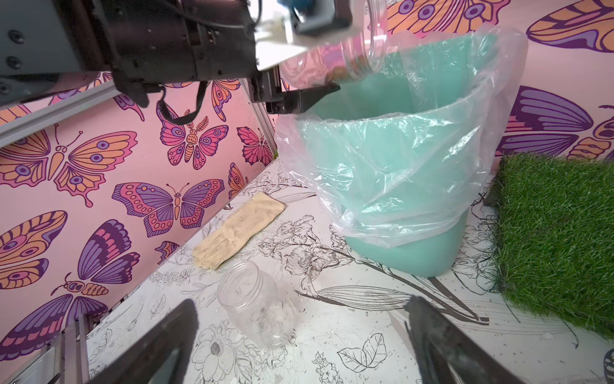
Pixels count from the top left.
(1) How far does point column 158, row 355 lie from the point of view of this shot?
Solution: 7.1cm
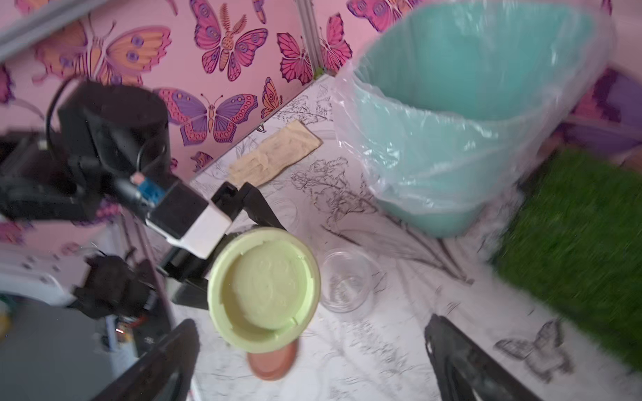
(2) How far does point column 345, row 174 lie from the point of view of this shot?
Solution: 55.3cm
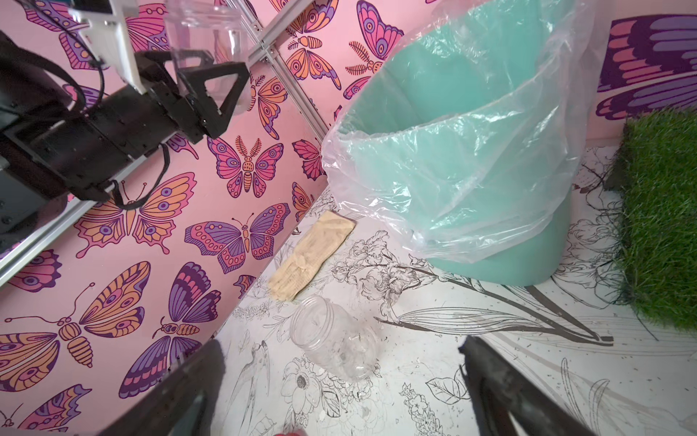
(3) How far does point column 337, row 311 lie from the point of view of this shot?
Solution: 31.9cm
